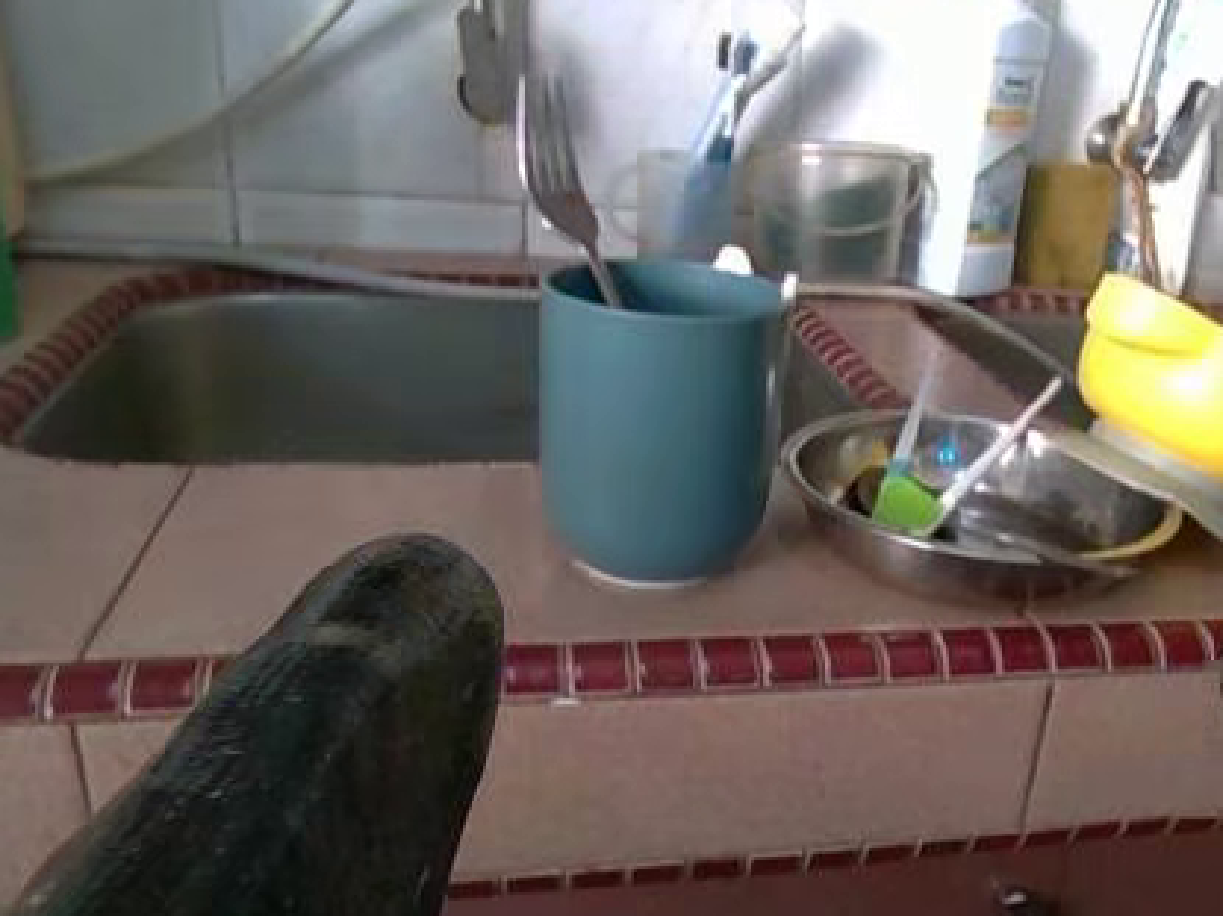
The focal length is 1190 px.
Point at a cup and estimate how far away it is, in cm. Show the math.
Location: (661, 416)
Endpoints: (542, 417), (777, 426)
Size in pixels = √((777 − 542)² + (426 − 417)²) = 235 px
Real size ≈ 7.5 cm
Depth = focal length × real size ÷ size in pixels = 1190 × 7.5 ÷ 235 = 38.0 cm
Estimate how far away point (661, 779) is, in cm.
36.0
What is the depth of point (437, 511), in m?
0.427
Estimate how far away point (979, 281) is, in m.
0.834
